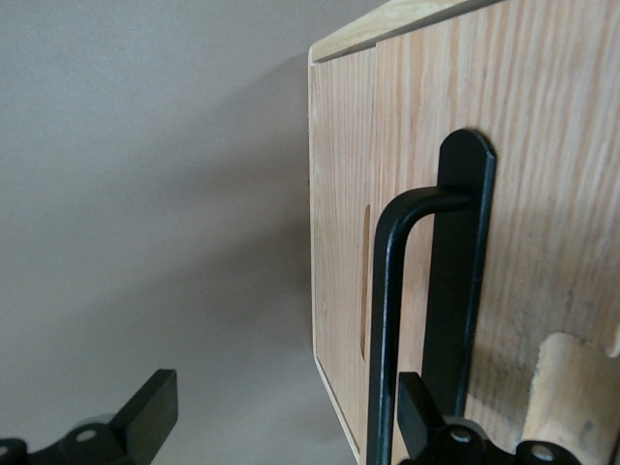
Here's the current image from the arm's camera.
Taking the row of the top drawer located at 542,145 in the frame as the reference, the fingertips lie below it.
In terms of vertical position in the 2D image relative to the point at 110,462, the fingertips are further up.
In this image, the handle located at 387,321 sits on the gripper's right.
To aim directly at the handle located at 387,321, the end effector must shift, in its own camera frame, up.
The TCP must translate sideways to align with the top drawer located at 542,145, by 3.0 in right.
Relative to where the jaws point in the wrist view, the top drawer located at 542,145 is 3.4 in up.
